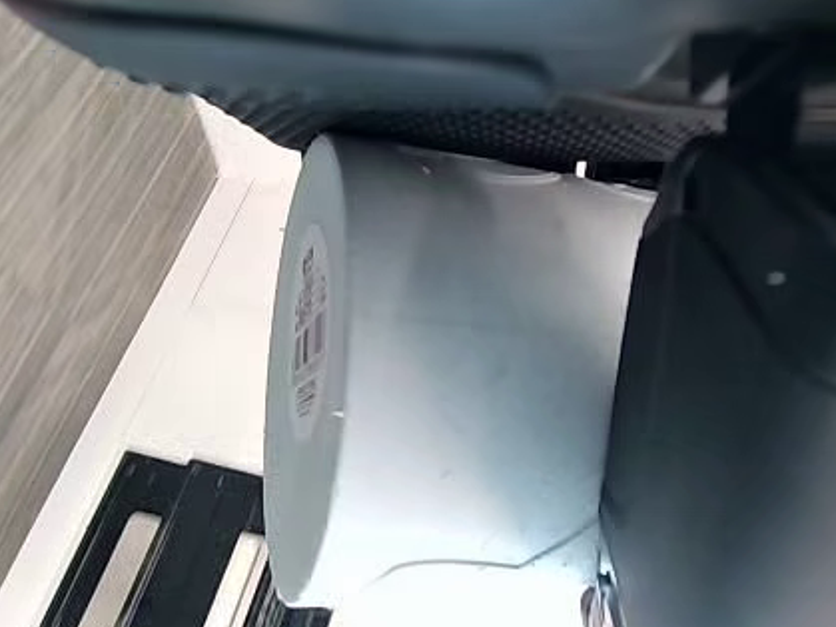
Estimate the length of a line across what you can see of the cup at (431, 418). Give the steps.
Physical span ≈ 5.4 cm
Endpoints: (405, 563), (478, 161)
Span in pixels = √((478 − 405)² + (563 − 161)²) = 409 px
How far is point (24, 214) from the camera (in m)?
1.13
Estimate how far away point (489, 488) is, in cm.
7.0
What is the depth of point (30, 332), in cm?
123.0
